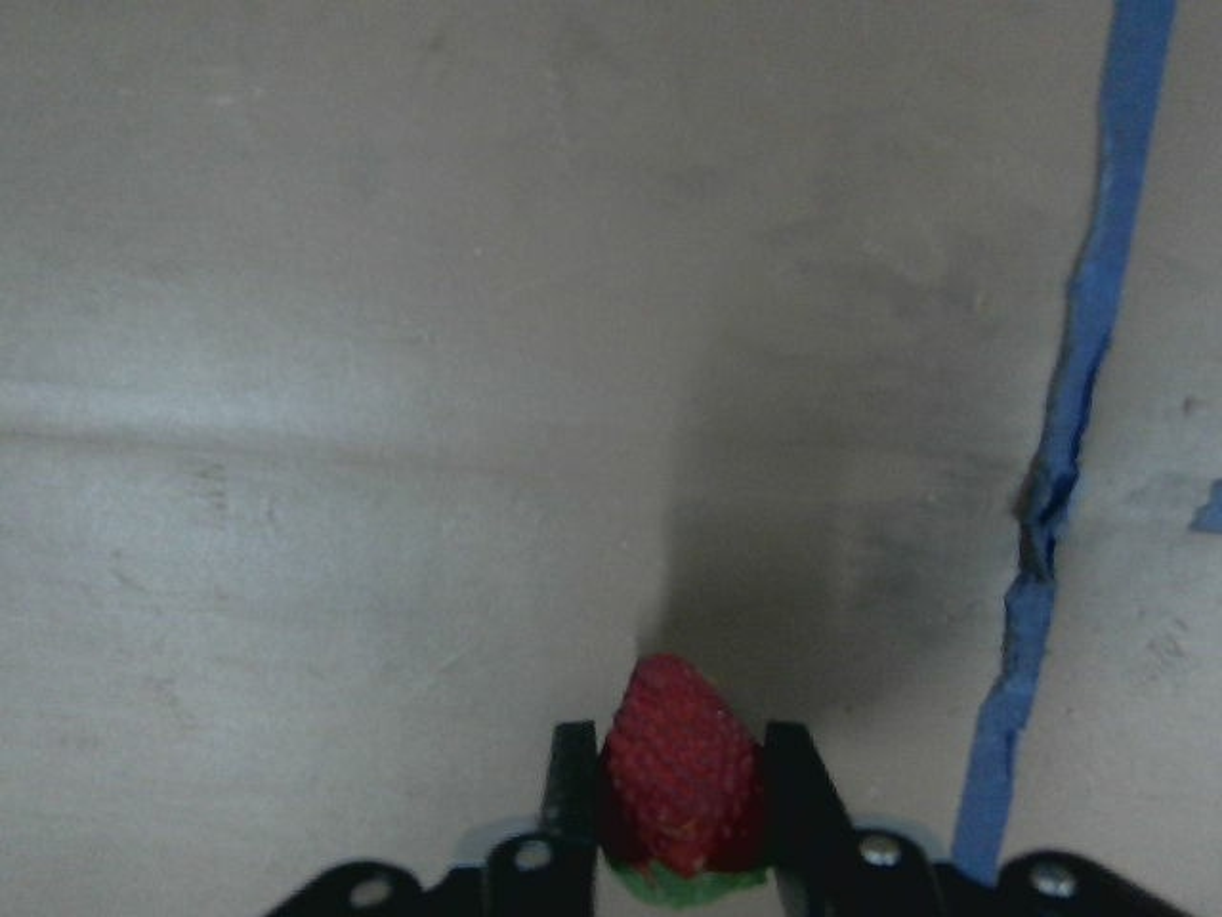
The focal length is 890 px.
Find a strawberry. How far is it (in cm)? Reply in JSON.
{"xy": [680, 793], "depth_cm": 13.7}
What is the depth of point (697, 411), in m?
0.160
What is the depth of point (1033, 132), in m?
0.148
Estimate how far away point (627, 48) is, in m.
0.145
